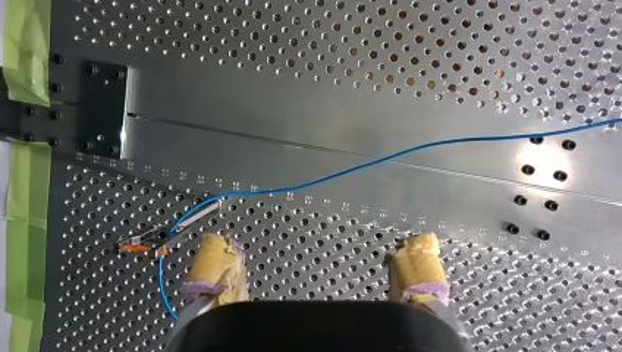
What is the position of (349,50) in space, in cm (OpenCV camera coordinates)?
(3.6, -13.5, 43.5)

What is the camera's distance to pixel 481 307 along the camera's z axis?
460 mm

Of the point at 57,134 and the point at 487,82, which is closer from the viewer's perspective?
the point at 487,82

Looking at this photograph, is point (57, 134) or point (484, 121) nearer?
point (484, 121)

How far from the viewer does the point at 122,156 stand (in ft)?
1.579

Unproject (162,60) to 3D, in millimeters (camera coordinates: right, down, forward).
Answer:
(-156, -132, 460)

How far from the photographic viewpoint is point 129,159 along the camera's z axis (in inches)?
19.04

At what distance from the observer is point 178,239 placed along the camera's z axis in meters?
0.354

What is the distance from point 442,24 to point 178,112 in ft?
0.915

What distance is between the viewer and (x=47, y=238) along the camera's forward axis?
513mm

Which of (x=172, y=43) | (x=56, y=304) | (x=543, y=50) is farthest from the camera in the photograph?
(x=56, y=304)

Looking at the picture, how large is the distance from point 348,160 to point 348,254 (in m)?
0.100

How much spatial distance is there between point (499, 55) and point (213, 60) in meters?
0.279

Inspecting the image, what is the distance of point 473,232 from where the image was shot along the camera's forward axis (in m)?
0.448

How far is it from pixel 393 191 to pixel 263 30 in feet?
0.684

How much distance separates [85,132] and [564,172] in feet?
1.615

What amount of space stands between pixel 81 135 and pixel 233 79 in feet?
0.596

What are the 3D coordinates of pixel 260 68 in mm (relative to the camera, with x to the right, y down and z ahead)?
(-53, -122, 449)

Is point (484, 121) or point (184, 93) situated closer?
point (484, 121)

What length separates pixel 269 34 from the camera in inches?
17.35

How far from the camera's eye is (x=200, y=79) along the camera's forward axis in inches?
18.03

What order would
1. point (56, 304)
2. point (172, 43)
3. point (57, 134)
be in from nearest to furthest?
1. point (172, 43)
2. point (57, 134)
3. point (56, 304)

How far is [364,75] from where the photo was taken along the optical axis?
1.429 ft
